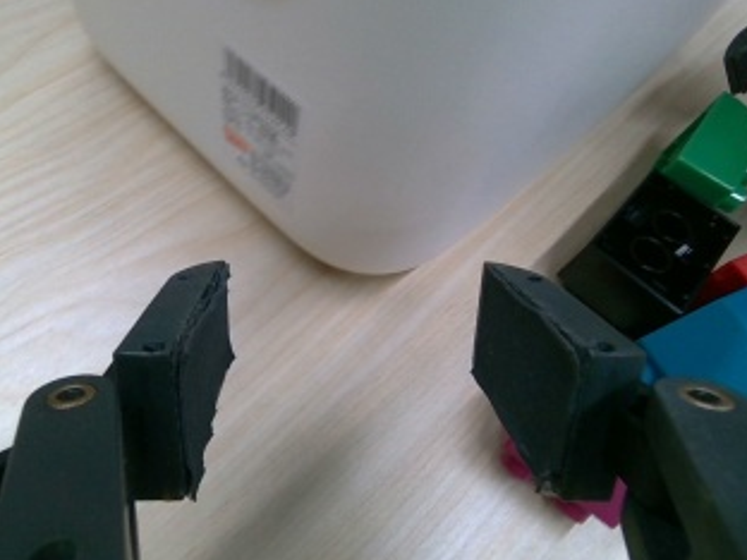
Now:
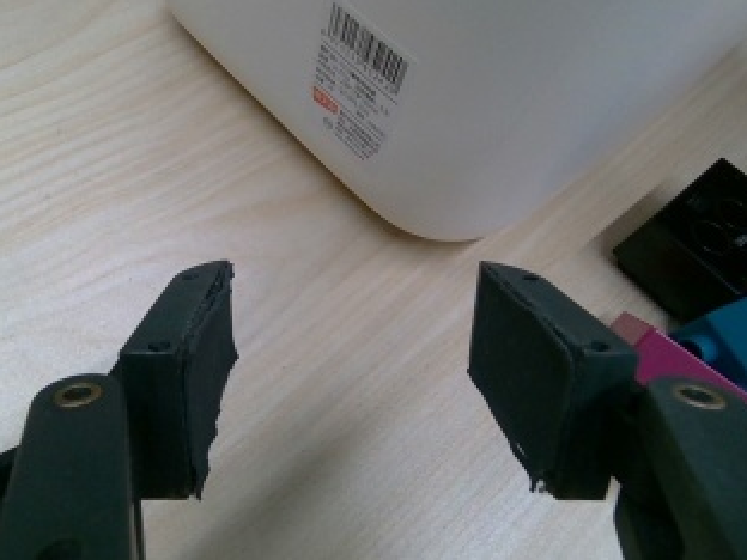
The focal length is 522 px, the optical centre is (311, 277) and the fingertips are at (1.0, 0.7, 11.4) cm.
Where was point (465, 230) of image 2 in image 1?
[395, 263]
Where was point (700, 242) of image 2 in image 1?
[639, 261]
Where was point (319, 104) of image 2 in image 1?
[231, 143]
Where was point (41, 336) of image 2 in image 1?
out of view
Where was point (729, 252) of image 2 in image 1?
[669, 268]
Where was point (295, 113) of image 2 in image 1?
[215, 150]
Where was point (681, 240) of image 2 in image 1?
[619, 262]
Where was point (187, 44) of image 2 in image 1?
[114, 80]
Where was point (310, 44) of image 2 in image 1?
[213, 85]
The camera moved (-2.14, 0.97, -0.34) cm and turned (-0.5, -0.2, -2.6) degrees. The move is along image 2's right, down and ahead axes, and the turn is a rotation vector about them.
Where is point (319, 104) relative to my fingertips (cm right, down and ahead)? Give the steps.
Same point in image 1: (231, 143)
Lens distortion: small
Corrected for the turn = (231, 143) rotated by (0.5, 0.2, 2.6) degrees = (239, 135)
Disparity in x = 239 − 319 = -80 px
Pixels from centre = 239 − 311 = -72 px
Depth = (focal length × move right − pixels from centre × move ahead) ÷ disparity = (522 × (-2.14) − (-72) × (-0.34)) ÷ (-80) = (-1117.08 − 24.48) ÷ (-80) = -1141.56 ÷ (-80) = 14.3 cm
Right of the camera = (x − centre x) × depth ÷ focal length = (319 − 311) × 14.3 ÷ 522 = 0.2 cm
Down from the camera = (y − centre y) × depth ÷ focal length = (104 − 277) × 14.3 ÷ 522 = -4.7 cm
From the fingertips = (right, down, depth) − fingertips = (0.2, -4.7, 14.3) − (1.0, 0.7, 11.4) = (-0.8, -5.4, 2.9) cm
If I closed now, would that point be between the fingertips? no
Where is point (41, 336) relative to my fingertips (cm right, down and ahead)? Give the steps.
Same point in image 1: out of view, so can't triangulate
Depth by eye ≈ 13.8 cm
Right of the camera = (x − centre x) × depth ÷ focal length = (41 − 311) × 13.8 ÷ 522 = -7.1 cm
Down from the camera = (y − centre y) × depth ÷ focal length = (336 − 277) × 13.8 ÷ 522 = 1.6 cm
From the fingertips = (right, down, depth) − fingertips = (-7.1, 1.6, 13.8) − (1.0, 0.7, 11.4) = (-8.1, 0.9, 2.4) cm
If I closed now, would that point be between the fingertips? no
